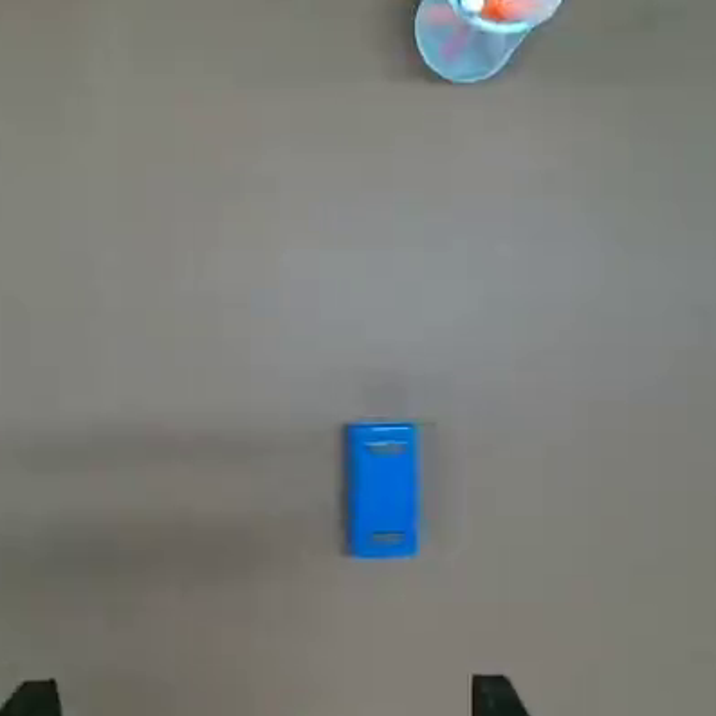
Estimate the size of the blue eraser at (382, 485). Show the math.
Actual size ≈ 11.0 cm
Opposite edges: (382, 422), (382, 558)
Size in the image = 558 − 422 = 136 px
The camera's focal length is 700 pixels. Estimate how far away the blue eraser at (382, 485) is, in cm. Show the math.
Depth = focal length × actual size ÷ size in the image = 700 × 11.0 ÷ 136 = 56.6 cm
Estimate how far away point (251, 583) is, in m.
0.596
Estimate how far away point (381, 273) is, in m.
0.567
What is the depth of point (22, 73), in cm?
54.3
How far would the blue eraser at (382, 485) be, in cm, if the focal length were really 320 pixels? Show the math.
Depth = focal length × actual size ÷ size in the image = 320 × 11.0 ÷ 136 = 25.9 cm
